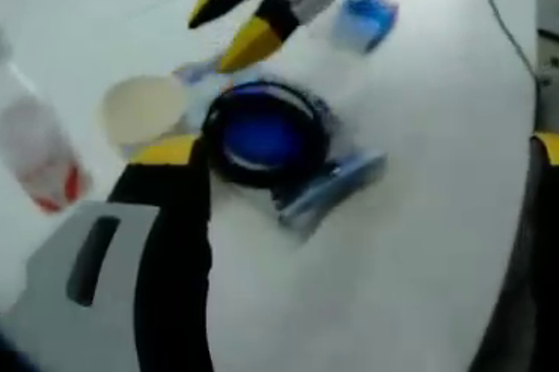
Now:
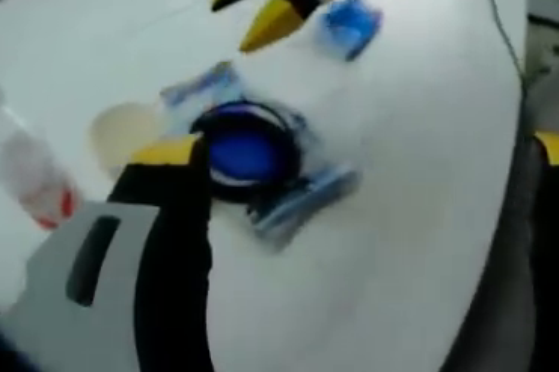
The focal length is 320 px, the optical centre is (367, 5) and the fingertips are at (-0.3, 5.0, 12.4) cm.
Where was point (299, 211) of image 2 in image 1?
[323, 198]
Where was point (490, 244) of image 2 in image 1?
[513, 242]
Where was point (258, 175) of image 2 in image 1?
[281, 159]
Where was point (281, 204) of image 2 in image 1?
[306, 189]
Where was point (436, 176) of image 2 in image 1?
[458, 167]
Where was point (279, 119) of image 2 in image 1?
[303, 101]
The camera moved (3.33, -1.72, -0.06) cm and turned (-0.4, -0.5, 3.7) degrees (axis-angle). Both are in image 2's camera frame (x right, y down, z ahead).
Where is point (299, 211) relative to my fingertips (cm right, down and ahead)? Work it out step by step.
Match in image 1: (323, 198)
Lens distortion: too large to triangulate
Depth by eye ≈ 21.5 cm
Right of the camera ≈ -5.5 cm
Down from the camera ≈ 16.6 cm
From the fingertips = (right, down, depth) - fingertips = (-5.5, 16.6, 21.5) - (-0.3, 5.0, 12.4) = (-5.2, 11.6, 9.1) cm
Between the fingers? no
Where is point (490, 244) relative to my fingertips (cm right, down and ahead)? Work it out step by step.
Match in image 1: (513, 242)
Lens distortion: too large to triangulate
Depth by eye ≈ 19.4 cm
Right of the camera ≈ 10.2 cm
Down from the camera ≈ 19.7 cm
From the fingertips = (right, down, depth) - fingertips = (10.2, 19.7, 19.4) - (-0.3, 5.0, 12.4) = (10.5, 14.7, 7.0) cm
Between the fingers? no
